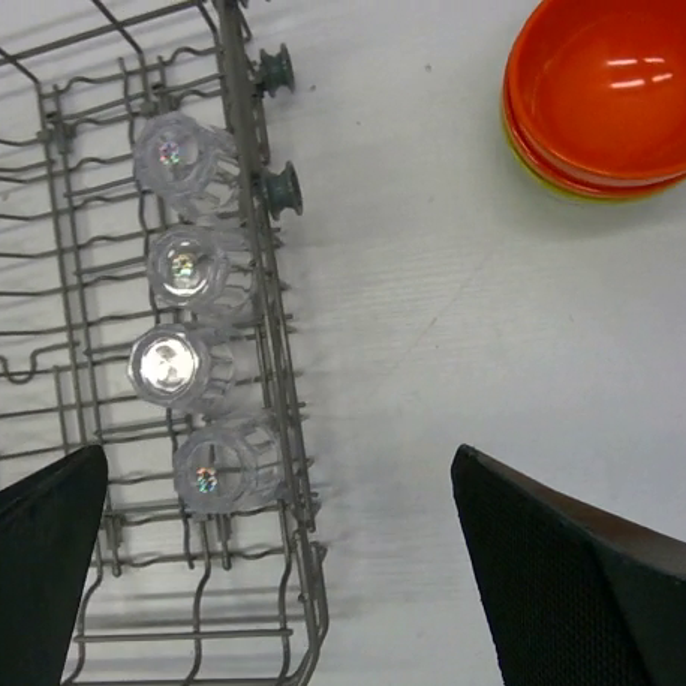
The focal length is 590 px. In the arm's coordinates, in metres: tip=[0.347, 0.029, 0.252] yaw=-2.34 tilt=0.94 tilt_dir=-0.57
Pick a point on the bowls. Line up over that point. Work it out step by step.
Bowls: pixel (622, 93)
Spot straight below the gripper: (374, 409)
Gap right in the picture: about 0.134 m
Gap up in the picture: about 0.166 m
Picture right, in the arm's axes = (cos(yaw), sin(yaw)) = (cos(-2.34), sin(-2.34)) = (-0.696, -0.718)
Picture up, in the arm's axes = (-sin(yaw), cos(yaw)) = (0.718, -0.696)
Move = gap right * picture right + gap up * picture up = 0.134 * (-0.696, -0.718) + 0.166 * (0.718, -0.696) = (0.026, -0.212) m
Target = tip + move = (0.347, 0.029) + (0.026, -0.212) = (0.373, -0.183) m
Distance to move = sqrt(0.026^2 + (-0.212)^2) = 0.214 m
Lined up already (within 0.02 m)? 0.214 >= 0.02, so no
